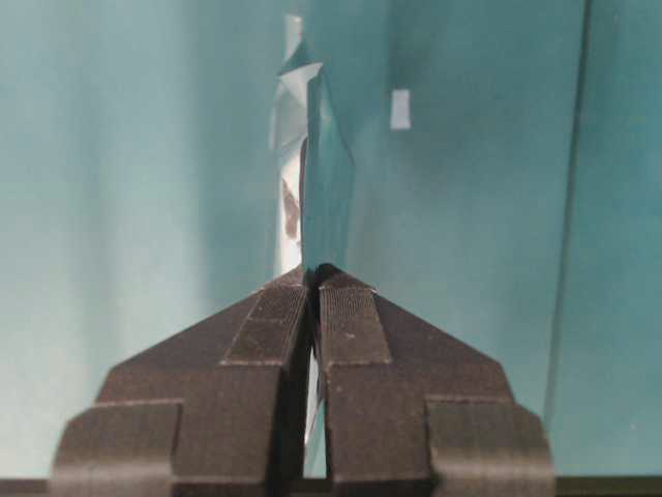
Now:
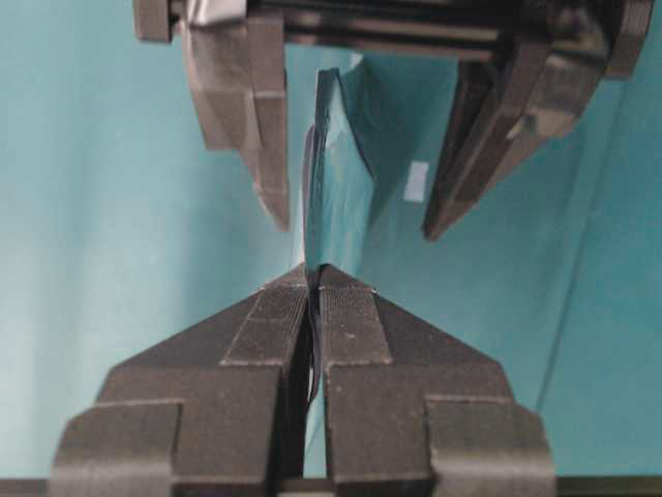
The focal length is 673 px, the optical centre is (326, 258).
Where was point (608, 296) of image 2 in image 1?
[615, 202]
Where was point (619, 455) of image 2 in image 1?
[654, 358]
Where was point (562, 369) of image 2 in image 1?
[581, 280]
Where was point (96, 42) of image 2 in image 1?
[95, 37]
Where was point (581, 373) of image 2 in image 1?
[602, 281]
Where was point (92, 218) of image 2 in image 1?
[118, 199]
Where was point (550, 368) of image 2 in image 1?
[570, 280]
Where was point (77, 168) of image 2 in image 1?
[97, 154]
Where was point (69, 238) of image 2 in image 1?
[101, 220]
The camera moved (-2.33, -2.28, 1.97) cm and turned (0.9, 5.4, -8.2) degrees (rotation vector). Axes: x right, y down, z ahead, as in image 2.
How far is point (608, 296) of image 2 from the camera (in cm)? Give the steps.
Same point in image 1: (615, 202)
Lens distortion: small
Without the rotation = (615, 202) rotated by (-0.9, -5.4, 8.2) degrees = (547, 250)
Parallax in x = 547 − 608 = -61 px
Pixels from centre = 547 − 326 = 221 px
Depth = (focal length × move right − pixels from centre × move ahead) / parallax = (673 × (-2.33) − 221 × 1.97) / (-61) = (-1568.09 − 435.37) / (-61) = -2003.46 / (-61) = 32.8 cm
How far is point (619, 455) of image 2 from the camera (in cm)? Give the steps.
Same point in image 1: (654, 358)
Lens distortion: small
Without the rotation = (654, 358) rotated by (-0.9, -5.4, 8.2) degrees = (562, 404)
Parallax in x = 562 − 619 = -57 px
Pixels from centre = 562 − 326 = 236 px
Depth = (focal length × move right − pixels from centre × move ahead) / parallax = (673 × (-2.33) − 236 × 1.97) / (-57) = (-1568.09 − 464.92) / (-57) = -2033.01 / (-57) = 35.7 cm
